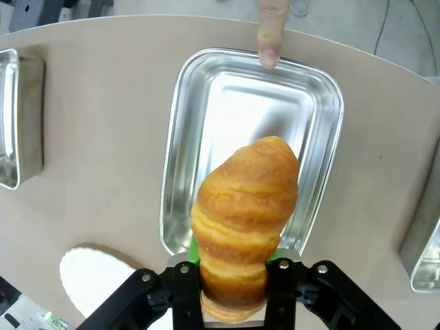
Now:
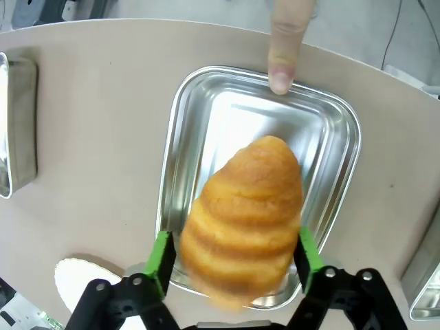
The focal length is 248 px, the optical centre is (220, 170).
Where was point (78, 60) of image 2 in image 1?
[84, 55]
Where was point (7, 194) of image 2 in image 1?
[13, 186]
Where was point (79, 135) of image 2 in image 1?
[85, 125]
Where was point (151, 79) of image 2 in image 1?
[154, 68]
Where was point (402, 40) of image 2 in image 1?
[392, 34]
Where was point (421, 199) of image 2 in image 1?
[411, 169]
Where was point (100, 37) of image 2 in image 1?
[105, 33]
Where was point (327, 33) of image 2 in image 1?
[318, 30]
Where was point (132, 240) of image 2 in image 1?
[137, 224]
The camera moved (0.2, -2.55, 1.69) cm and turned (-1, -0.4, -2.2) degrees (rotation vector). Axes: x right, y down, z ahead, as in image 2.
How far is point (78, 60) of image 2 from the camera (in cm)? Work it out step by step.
In image 1: (84, 55)
Lens distortion: too large to triangulate
Depth by eye ≈ 22.1 cm
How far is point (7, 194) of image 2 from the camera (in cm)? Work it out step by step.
In image 1: (13, 186)
Lens distortion: too large to triangulate
Depth by eye ≈ 23.4 cm
